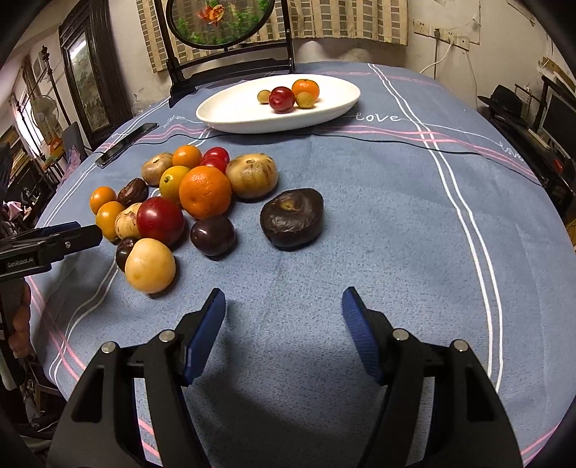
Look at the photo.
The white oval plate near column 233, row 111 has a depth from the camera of 33 cm.
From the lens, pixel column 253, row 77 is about 51 cm away.
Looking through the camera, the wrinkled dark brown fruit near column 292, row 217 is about 14 cm away.
